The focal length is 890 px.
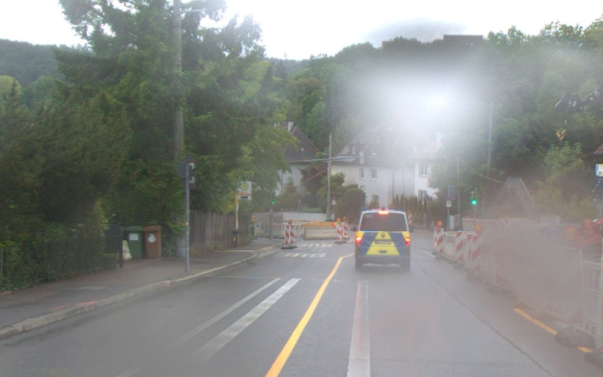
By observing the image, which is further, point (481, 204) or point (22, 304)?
point (481, 204)

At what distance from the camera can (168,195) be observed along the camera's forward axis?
30275 millimetres

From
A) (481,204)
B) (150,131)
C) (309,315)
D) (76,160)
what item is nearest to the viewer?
(309,315)

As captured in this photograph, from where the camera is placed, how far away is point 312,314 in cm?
1534

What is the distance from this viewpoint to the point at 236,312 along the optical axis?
50.8 feet

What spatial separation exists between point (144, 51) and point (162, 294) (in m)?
14.9

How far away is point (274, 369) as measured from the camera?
9378mm

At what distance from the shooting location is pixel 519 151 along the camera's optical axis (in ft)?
231

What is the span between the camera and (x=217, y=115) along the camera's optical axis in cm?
3119

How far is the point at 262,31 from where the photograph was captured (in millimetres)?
32228

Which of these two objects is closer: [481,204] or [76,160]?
[76,160]

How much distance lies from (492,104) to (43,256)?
57205 millimetres

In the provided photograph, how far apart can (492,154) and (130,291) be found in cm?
6436

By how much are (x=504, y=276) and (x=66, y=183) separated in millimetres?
10308

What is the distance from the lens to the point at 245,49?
32553mm

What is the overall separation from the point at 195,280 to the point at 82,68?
12203 millimetres

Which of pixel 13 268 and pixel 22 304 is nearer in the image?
pixel 22 304

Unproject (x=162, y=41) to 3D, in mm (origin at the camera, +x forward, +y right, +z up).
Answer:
(32934, -5079, 5127)

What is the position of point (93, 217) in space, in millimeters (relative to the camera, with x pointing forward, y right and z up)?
(23892, -5539, -734)

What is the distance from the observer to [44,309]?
563 inches

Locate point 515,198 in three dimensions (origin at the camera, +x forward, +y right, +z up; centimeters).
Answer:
(6911, 1684, -74)

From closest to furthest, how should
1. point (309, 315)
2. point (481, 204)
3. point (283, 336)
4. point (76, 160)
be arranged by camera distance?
point (283, 336)
point (309, 315)
point (76, 160)
point (481, 204)

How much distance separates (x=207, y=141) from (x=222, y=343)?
26292 mm
